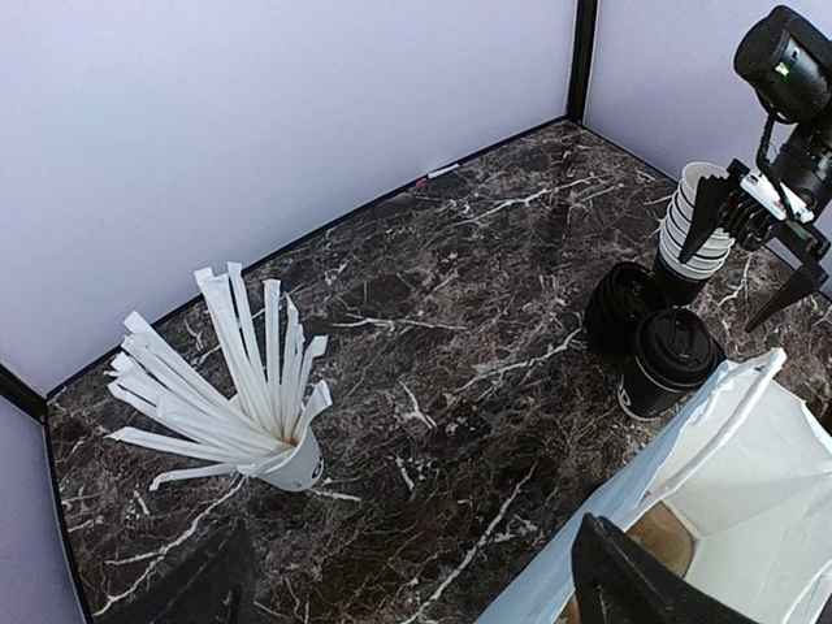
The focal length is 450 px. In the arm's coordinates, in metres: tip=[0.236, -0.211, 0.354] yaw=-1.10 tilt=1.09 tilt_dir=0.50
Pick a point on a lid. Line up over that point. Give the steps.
Lid: pixel (677, 347)
Spot straight below the gripper: (438, 599)
Error right in the picture ~ 0.237 m
Error up in the picture ~ 0.184 m
Picture right, in the arm's axes = (cos(yaw), sin(yaw)) = (cos(-1.10), sin(-1.10)) = (0.454, -0.891)
Picture up, in the arm's axes = (-sin(yaw), cos(yaw)) = (0.891, 0.454)
Move = error right * picture right + error up * picture up = 0.237 * (0.454, -0.891) + 0.184 * (0.891, 0.454) = (0.272, -0.128) m
New position = tip + move = (0.236, -0.211) + (0.272, -0.128) = (0.508, -0.339) m
Distance to move = sqrt(0.272**2 + (-0.128)**2) = 0.301 m
Lined up before moving (within 0.02 m)? 0.301 >= 0.02, so no
